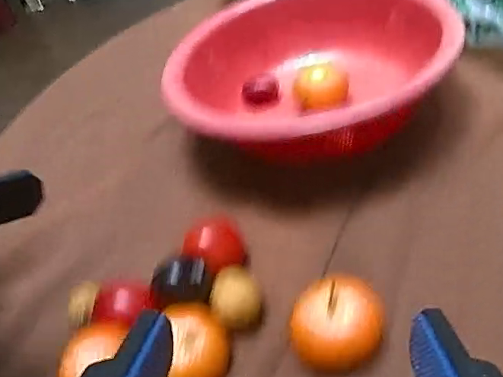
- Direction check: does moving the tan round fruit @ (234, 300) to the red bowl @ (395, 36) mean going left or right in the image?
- Right.
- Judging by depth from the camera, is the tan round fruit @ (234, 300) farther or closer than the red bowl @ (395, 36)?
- Closer.
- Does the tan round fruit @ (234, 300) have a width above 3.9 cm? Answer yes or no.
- No.
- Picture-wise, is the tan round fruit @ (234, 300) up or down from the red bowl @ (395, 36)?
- Down.
